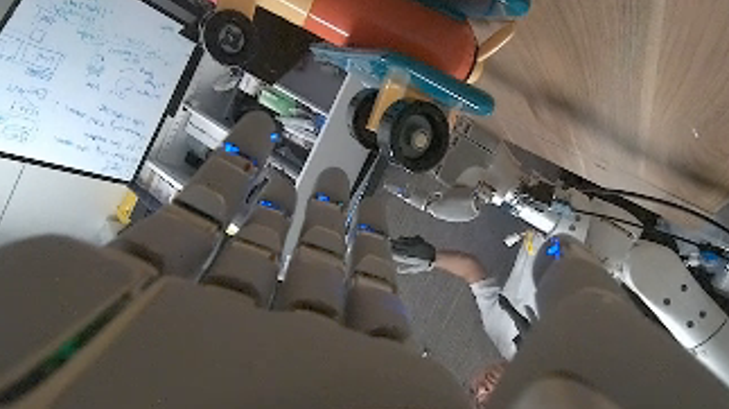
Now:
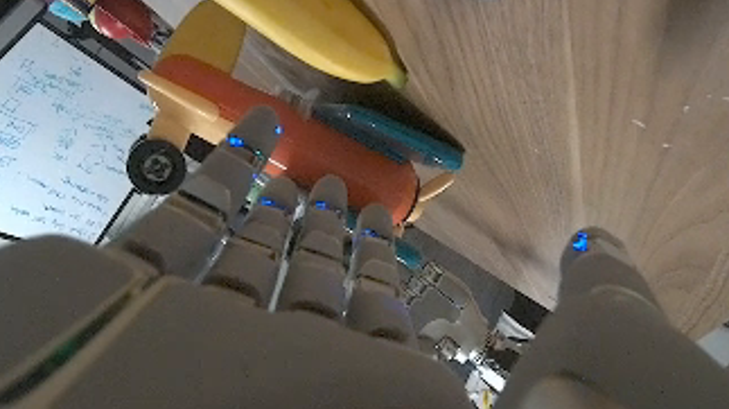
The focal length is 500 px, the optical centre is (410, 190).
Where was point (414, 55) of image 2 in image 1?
out of view
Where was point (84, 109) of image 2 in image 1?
[108, 34]
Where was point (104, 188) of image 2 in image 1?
[139, 112]
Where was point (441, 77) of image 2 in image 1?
out of view
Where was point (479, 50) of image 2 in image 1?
out of view
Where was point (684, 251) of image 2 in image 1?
out of view
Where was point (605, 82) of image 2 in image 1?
out of view
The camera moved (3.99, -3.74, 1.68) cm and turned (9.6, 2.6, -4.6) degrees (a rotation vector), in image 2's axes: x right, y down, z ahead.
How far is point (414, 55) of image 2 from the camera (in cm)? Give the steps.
Match in image 1: out of view, so can't triangulate
Depth ≈ 27.4 cm
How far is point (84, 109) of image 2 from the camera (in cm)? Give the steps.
Match in image 1: (108, 34)
Lens distortion: small, but non-square pixels can throw off triangulation
Depth ≈ 201.8 cm
